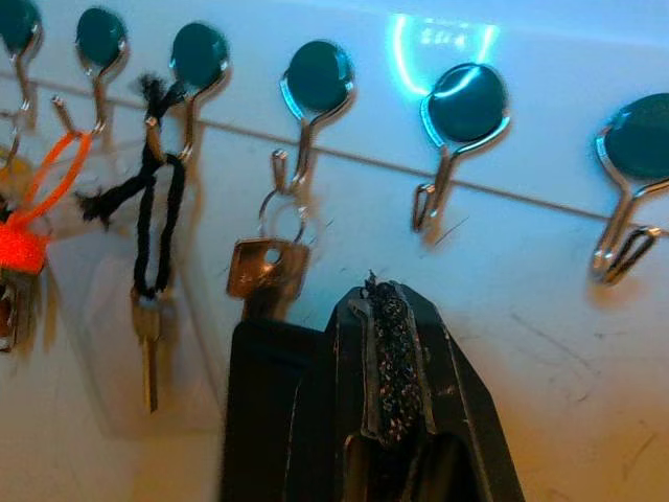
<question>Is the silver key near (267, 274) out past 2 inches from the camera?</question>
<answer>yep</answer>
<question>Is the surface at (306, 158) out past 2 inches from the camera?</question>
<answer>yep</answer>
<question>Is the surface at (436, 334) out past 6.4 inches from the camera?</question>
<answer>nope</answer>
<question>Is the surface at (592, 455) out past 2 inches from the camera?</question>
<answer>yep</answer>
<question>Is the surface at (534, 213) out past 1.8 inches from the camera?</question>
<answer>yep</answer>
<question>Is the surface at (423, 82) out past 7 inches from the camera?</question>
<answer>nope</answer>
